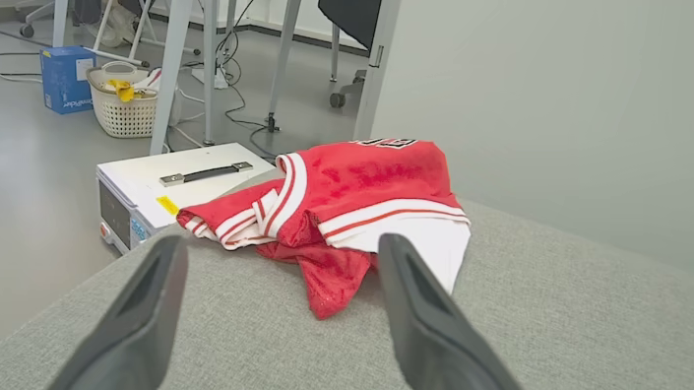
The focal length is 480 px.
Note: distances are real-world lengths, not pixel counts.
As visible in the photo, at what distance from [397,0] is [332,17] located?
46.19 inches

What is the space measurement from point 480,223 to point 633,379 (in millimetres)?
187

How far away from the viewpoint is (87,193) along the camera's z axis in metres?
1.07

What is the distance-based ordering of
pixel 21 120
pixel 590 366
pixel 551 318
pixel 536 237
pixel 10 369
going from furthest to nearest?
pixel 21 120
pixel 536 237
pixel 551 318
pixel 590 366
pixel 10 369

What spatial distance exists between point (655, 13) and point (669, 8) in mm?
14

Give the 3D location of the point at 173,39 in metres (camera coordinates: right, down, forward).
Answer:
(-0.363, -0.328, 0.980)

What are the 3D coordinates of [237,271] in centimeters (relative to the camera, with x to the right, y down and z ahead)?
(-7.7, 5.4, 33.1)

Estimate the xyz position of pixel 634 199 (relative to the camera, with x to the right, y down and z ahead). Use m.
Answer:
(0.353, 0.007, 0.659)

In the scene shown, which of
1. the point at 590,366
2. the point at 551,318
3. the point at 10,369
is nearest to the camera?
the point at 10,369

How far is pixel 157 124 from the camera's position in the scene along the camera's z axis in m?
1.04

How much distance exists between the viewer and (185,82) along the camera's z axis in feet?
5.88

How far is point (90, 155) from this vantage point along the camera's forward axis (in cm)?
123.0

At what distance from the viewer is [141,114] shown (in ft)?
3.98

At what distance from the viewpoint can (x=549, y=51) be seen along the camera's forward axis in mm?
646

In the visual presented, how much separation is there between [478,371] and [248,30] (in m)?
2.90

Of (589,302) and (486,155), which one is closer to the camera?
(589,302)

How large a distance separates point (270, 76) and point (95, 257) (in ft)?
4.34

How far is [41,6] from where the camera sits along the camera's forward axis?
208.1 centimetres

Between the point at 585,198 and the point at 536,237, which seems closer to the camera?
the point at 536,237

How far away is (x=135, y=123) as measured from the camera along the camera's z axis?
122.1 centimetres

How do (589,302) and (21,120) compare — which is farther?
(21,120)

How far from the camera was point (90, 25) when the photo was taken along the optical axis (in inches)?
74.80

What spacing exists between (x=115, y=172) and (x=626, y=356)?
28.75 inches
